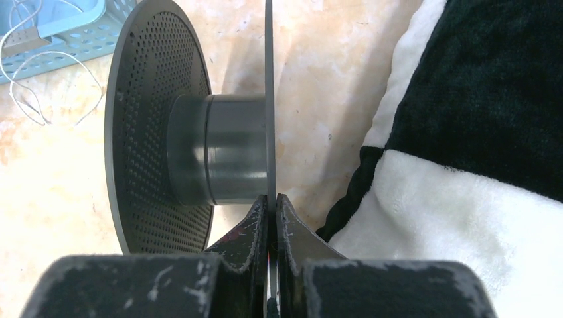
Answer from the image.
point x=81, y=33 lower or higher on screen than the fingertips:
Higher
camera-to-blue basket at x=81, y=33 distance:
25.9 cm
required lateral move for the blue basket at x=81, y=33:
Left
